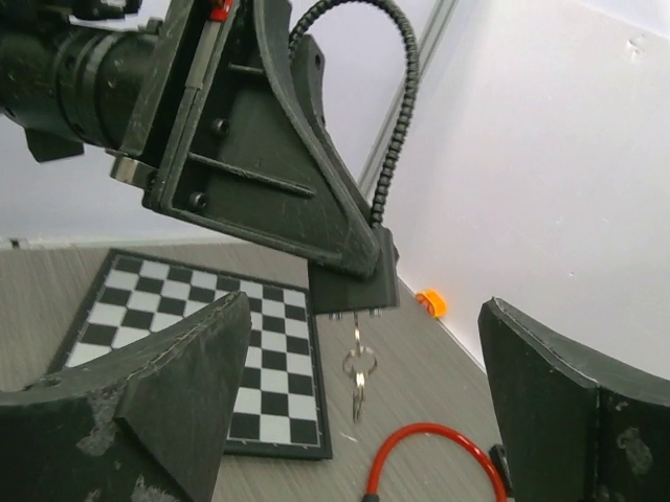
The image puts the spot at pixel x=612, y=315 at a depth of 651 millimetres.
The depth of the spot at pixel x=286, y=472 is 518 millimetres.
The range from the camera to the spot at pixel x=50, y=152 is 254 millimetres.
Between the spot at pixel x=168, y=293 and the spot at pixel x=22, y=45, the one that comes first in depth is the spot at pixel x=22, y=45.
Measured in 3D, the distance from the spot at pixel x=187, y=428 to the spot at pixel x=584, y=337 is 731 millimetres.
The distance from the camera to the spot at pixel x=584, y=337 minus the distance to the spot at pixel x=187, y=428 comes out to 584 millimetres.
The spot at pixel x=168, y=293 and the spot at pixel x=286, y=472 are 298 millimetres apart.
